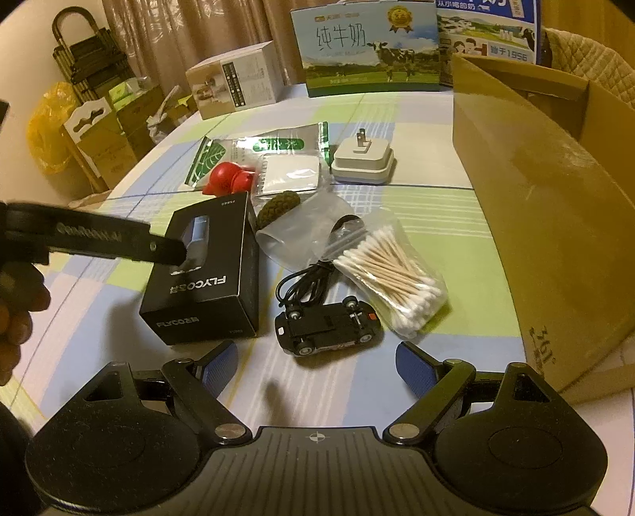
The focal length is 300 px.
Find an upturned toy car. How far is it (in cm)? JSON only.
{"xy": [327, 327], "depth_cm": 18.1}
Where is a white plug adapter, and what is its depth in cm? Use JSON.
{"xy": [363, 160], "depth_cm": 29.2}
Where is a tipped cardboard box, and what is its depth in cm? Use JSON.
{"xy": [556, 206], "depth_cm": 11.5}
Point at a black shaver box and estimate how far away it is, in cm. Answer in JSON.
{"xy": [206, 286], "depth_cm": 18.6}
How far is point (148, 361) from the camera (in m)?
0.207
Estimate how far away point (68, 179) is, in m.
1.060
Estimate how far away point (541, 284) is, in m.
0.141
